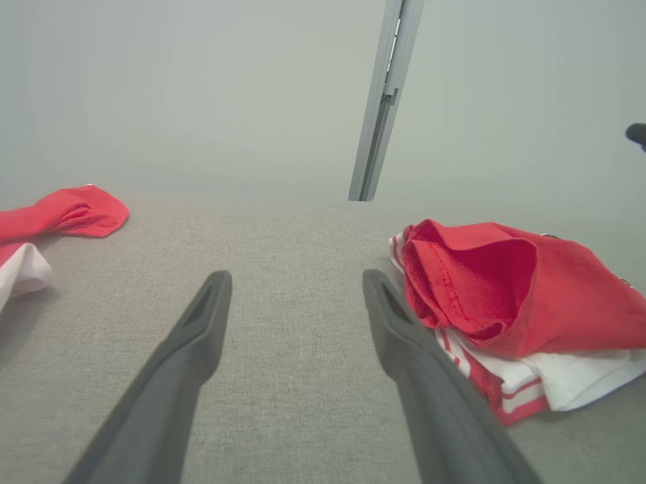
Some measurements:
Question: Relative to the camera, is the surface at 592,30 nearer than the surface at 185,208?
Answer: No

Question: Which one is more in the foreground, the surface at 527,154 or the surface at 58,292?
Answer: The surface at 58,292

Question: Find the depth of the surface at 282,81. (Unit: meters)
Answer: 0.69 m

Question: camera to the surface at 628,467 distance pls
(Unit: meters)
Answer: 0.19 m

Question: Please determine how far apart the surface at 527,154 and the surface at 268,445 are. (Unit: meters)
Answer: 0.93 m

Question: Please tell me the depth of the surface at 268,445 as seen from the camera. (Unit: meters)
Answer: 0.17 m

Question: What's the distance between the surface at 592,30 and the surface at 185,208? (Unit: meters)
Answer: 0.91 m

